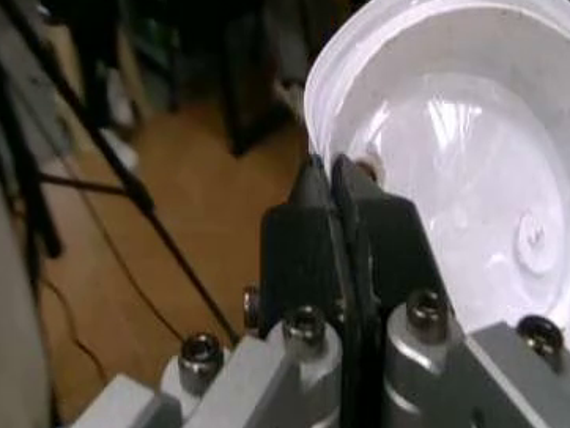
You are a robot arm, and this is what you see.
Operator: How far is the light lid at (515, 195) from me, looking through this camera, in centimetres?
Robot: 14.7
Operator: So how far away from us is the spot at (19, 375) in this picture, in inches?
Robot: 30.9
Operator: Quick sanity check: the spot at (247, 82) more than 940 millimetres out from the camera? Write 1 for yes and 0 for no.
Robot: 1
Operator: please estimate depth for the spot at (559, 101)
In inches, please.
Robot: 5.7
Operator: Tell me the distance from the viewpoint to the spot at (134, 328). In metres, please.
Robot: 1.547
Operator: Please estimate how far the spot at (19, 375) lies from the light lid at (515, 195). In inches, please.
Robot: 32.2
